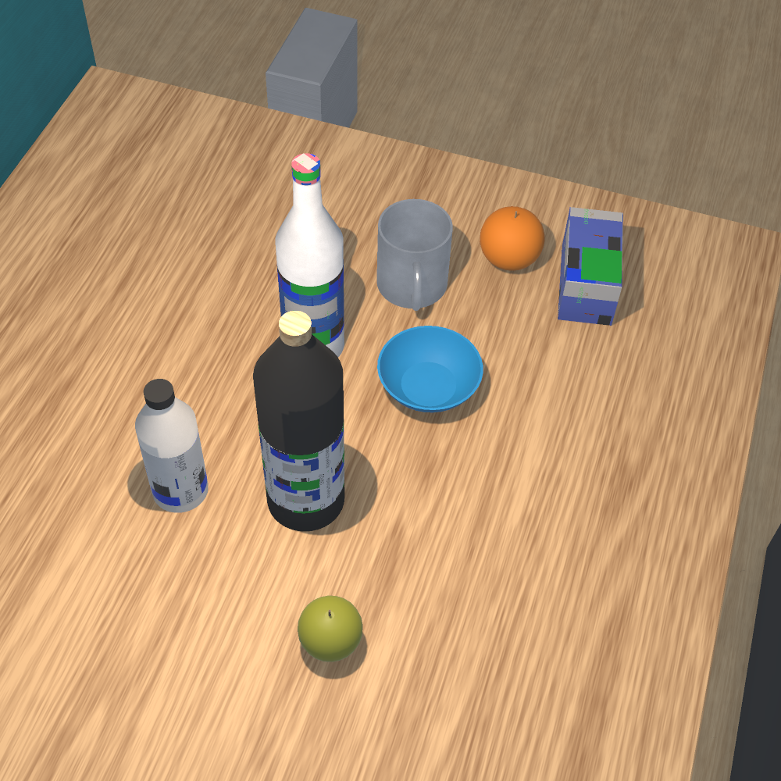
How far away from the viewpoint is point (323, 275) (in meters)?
1.336

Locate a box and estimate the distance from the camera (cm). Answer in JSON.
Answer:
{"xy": [591, 266], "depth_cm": 147.6}

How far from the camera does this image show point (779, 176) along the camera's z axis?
2820 mm

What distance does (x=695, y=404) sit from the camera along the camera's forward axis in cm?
144.8

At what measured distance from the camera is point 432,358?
1.470 m

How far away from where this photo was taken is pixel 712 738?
201.1 centimetres

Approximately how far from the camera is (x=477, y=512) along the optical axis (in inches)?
53.18

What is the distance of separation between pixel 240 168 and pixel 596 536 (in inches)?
28.58

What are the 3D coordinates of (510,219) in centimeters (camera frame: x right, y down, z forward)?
(15.2, -21.7, 151.7)

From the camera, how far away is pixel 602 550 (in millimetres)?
1326

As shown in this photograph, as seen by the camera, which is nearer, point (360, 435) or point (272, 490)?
point (272, 490)

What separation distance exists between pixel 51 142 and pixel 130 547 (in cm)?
67.2

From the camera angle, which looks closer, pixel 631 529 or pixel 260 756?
pixel 260 756

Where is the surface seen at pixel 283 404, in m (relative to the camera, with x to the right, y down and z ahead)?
(-0.102, 0.014, 1.142)

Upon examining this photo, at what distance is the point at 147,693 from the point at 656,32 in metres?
2.468

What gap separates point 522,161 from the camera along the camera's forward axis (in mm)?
2829

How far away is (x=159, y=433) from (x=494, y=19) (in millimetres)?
2229
